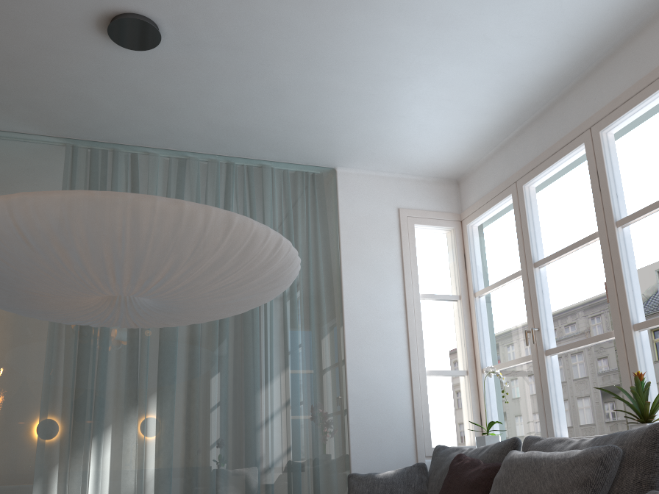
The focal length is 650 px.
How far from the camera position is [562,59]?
346 cm

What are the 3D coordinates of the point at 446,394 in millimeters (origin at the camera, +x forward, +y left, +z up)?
(31180, -5711, -7173)

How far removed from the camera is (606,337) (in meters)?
3.27

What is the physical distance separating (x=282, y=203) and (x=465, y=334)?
153 cm

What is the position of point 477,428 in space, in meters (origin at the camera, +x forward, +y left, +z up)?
(4.24, -0.99, -1.21)

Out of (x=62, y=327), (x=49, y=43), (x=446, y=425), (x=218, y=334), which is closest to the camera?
(x=49, y=43)

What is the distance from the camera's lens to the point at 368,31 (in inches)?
126

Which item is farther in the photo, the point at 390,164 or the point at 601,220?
the point at 390,164

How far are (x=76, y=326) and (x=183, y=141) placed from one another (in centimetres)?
130

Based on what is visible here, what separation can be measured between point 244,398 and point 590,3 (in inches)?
109

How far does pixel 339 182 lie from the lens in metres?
4.53

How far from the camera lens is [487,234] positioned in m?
30.9

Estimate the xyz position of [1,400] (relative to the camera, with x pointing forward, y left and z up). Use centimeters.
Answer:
(343, 175, -82)

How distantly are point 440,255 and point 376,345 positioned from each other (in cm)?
2904

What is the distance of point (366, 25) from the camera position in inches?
124

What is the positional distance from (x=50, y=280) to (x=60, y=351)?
1.49m

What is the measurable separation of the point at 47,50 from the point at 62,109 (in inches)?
21.3

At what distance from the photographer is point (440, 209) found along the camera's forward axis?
15.5ft

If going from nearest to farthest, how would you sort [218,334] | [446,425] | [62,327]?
[62,327] < [218,334] < [446,425]

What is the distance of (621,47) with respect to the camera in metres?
3.35

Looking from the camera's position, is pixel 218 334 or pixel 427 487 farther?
pixel 218 334

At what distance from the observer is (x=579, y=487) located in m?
2.21

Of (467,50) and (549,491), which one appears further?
(467,50)
